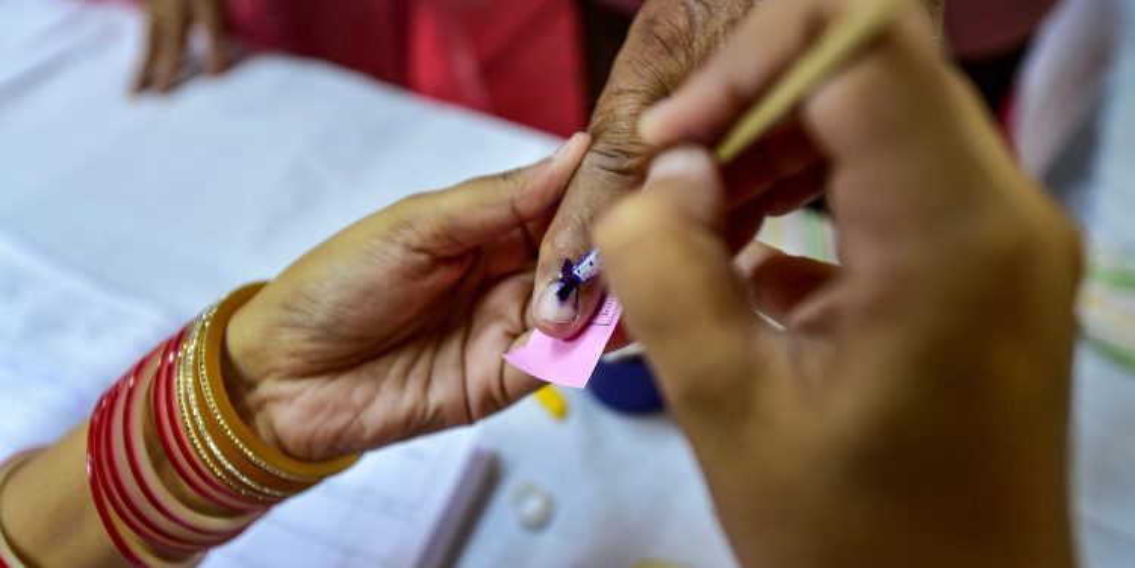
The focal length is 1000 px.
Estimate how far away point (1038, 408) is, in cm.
19.4
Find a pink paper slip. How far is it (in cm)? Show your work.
Position in the image: (569, 350)
Edges: (524, 371), (618, 323)
Size in the image = √((618 - 524)² + (371 - 323)²) = 106 px
Actual size ≈ 3.1 cm
Distance = focal length · actual size / size in the image = 1000 · 3.1 / 106 = 29.2 cm
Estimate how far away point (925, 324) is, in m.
0.186
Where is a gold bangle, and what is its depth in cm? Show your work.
Position in the image: (230, 412)
Edges: (211, 315), (294, 477)
Size in the image = √((294 - 211)² + (477 - 315)²) = 182 px
Actual size ≈ 6.0 cm
Distance = focal length · actual size / size in the image = 1000 · 6.0 / 182 = 33.0 cm
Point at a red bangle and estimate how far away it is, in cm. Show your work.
Position in the image: (155, 485)
Edges: (123, 393), (208, 546)
Size in the image = √((208 - 123)² + (546 - 393)²) = 175 px
Actual size ≈ 5.6 cm
Distance = focal length · actual size / size in the image = 1000 · 5.6 / 175 = 32.0 cm
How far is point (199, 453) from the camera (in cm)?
31.6
